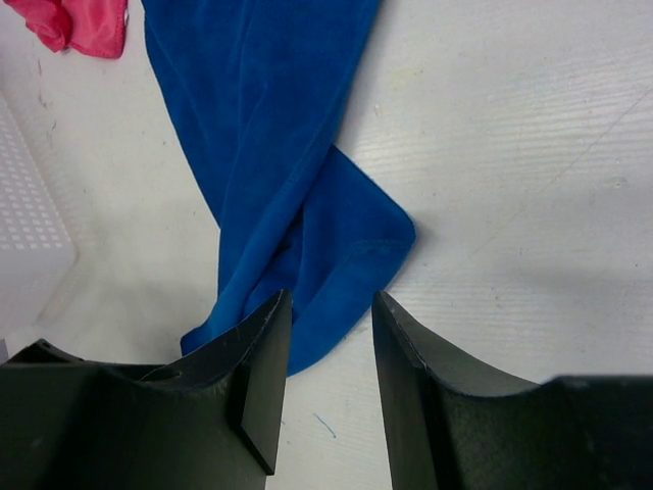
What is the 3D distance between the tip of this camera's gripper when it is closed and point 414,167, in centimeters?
12.1

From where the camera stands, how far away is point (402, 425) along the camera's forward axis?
0.293ft

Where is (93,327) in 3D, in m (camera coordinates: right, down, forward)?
(-0.297, 0.093, 0.489)

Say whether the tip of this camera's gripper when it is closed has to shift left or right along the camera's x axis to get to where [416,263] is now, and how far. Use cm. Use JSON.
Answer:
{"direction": "right", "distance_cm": 5.2}

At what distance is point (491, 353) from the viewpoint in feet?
0.757

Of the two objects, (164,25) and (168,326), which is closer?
(164,25)

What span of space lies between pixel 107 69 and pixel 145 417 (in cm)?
44.2

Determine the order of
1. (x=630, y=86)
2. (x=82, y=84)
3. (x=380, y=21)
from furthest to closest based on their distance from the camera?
(x=82, y=84), (x=380, y=21), (x=630, y=86)

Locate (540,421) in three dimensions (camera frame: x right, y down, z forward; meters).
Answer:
(0.019, 0.016, 0.037)

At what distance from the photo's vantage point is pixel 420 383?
2.85 inches

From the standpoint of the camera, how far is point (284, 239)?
27.8 centimetres

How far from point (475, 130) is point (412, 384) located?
0.175m

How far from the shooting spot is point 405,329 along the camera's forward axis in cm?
10.6

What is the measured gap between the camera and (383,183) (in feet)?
0.820

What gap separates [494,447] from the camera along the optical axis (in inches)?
1.85

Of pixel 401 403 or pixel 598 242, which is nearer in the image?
pixel 401 403

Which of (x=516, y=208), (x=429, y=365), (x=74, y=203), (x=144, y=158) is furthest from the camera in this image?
(x=74, y=203)

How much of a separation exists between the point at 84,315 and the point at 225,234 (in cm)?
32.0

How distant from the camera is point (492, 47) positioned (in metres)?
0.204

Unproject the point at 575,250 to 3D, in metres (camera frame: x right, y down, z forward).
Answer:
(0.121, 0.000, 0.199)

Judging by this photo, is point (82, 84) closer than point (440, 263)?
No

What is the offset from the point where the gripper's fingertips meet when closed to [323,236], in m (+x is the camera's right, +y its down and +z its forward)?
(-0.006, -0.028, 0.116)

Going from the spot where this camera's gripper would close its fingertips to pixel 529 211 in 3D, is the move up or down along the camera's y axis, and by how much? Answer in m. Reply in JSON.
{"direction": "up", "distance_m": 0.039}

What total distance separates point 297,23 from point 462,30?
10.6 cm

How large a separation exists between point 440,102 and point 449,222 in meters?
0.067

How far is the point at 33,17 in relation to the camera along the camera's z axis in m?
0.394

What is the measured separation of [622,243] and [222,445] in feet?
0.662
